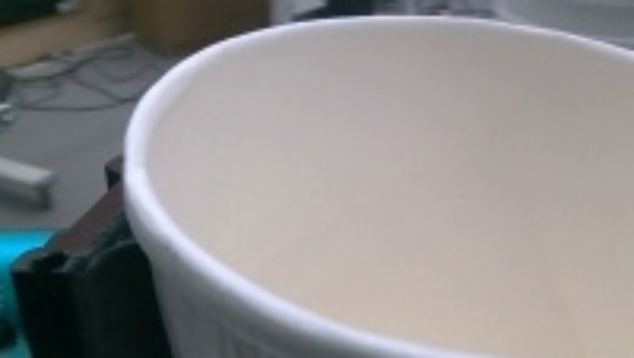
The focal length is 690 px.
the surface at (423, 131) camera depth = 0.096m.
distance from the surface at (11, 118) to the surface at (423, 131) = 1.126m.
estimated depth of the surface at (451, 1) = 3.175m.
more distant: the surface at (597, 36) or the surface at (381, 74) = The surface at (597, 36).
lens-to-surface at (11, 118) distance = 1.110m.
